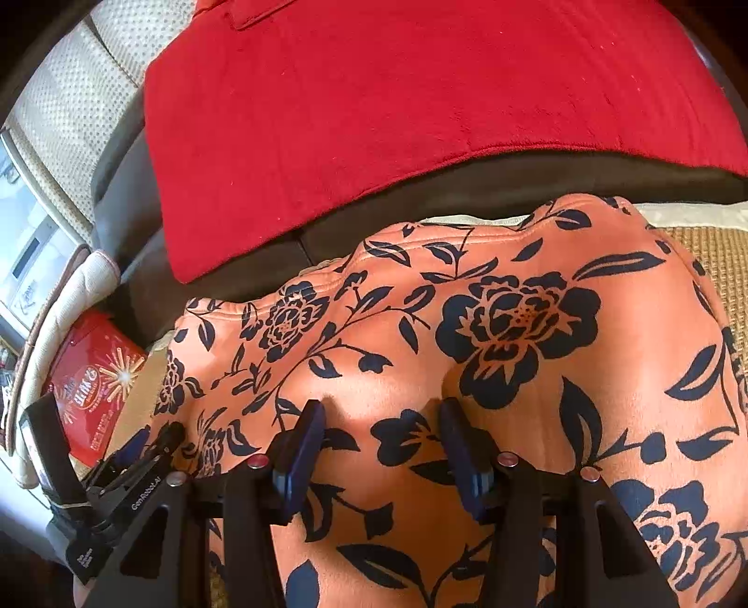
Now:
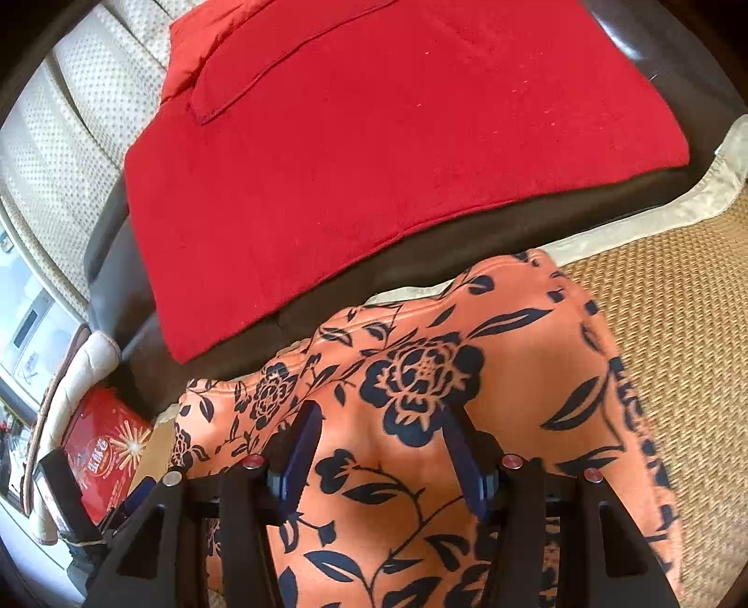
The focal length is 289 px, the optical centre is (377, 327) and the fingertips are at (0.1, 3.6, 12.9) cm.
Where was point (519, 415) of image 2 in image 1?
[643, 374]
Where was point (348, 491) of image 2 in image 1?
[417, 465]
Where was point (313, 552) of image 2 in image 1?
[352, 545]
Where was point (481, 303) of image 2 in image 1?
[578, 240]
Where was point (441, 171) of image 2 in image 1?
[520, 102]
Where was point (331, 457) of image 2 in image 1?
[395, 418]
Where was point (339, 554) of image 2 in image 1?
[392, 551]
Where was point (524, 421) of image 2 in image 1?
[648, 383]
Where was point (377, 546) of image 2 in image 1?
[448, 541]
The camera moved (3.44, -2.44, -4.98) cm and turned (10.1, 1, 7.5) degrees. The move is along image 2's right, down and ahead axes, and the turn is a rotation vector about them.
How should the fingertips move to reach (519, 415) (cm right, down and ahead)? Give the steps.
Match in image 1: (643, 374)
Lens distortion: too large to triangulate
Estimated depth ~ 12.1 cm
Right of the camera ~ 6.8 cm
Down from the camera ~ 4.2 cm
From the fingertips = (right, down, depth) - fingertips = (6.8, 4.2, 12.1) - (0.1, 3.6, 12.9) = (6.7, 0.6, -0.8) cm
Would closing now pinch that exact spot? no
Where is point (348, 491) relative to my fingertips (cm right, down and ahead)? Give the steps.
Match in image 1: (417, 465)
Lens distortion: too large to triangulate
Estimated depth ~ 13.9 cm
Right of the camera ~ -1.6 cm
Down from the camera ~ 9.0 cm
From the fingertips = (right, down, depth) - fingertips = (-1.6, 9.0, 13.9) - (0.1, 3.6, 12.9) = (-1.7, 5.4, 1.0) cm
Would closing now pinch that exact spot? no
